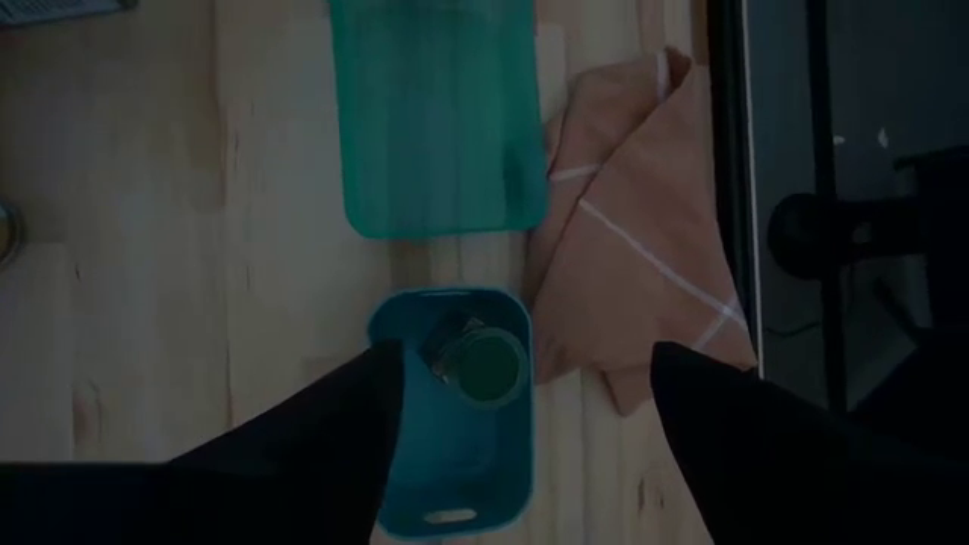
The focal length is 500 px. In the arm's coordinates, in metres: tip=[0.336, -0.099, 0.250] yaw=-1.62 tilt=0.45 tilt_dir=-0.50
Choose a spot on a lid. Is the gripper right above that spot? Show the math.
Lid: pixel (442, 153)
Where the gripper would land: (433, 316)
Error right in the image ≈ 0.007 m
Error up in the image ≈ 0.120 m
Image right, in the arm's axes = (cos(yaw), sin(yaw)) = (cos(-1.62), sin(-1.62)) = (-0.049, -0.999)
Image up, in the arm's axes = (-sin(yaw), cos(yaw)) = (0.999, -0.049)
Move = error right × image right + error up × image up = 0.007 × (-0.049, -0.999) + 0.120 × (0.999, -0.049) = (0.120, -0.013) m
Goal = tip + move = (0.336, -0.099) + (0.120, -0.013) = (0.456, -0.112) m
Length of the move = √(0.120² + (-0.013)²) = 0.121 m
Lined up (within 0.02 m)? 0.121 ≥ 0.02, so no
